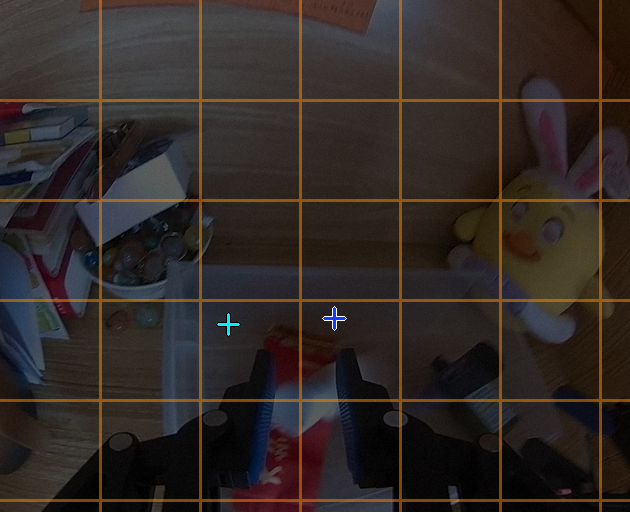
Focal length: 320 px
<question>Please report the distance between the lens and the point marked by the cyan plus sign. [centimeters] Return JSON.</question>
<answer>{"value_cm": 22}</answer>
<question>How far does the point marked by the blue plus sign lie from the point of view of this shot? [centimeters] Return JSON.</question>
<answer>{"value_cm": 24}</answer>
